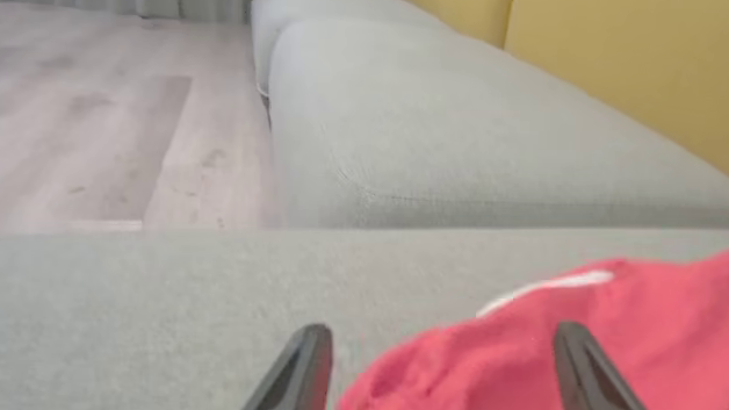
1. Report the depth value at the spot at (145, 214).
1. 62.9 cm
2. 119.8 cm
2.
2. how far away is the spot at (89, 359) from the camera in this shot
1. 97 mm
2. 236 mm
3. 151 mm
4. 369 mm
2.
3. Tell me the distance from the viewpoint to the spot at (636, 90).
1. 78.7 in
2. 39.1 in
2.
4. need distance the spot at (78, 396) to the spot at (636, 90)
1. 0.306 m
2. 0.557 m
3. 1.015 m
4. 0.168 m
3.
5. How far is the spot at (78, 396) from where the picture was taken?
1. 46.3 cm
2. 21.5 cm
2.
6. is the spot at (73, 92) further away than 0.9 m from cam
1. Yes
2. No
1.
